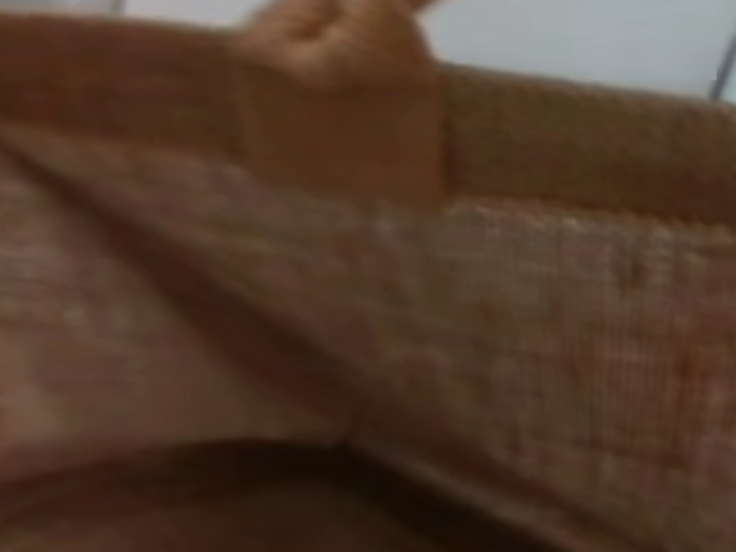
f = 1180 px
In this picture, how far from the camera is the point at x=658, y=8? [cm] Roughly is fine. 74cm
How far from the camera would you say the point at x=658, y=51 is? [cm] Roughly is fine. 76cm
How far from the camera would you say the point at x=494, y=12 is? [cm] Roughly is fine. 73cm
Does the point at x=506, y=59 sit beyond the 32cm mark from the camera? yes
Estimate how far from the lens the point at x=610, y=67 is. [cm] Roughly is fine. 76cm
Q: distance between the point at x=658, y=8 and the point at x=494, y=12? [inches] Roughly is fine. 4in
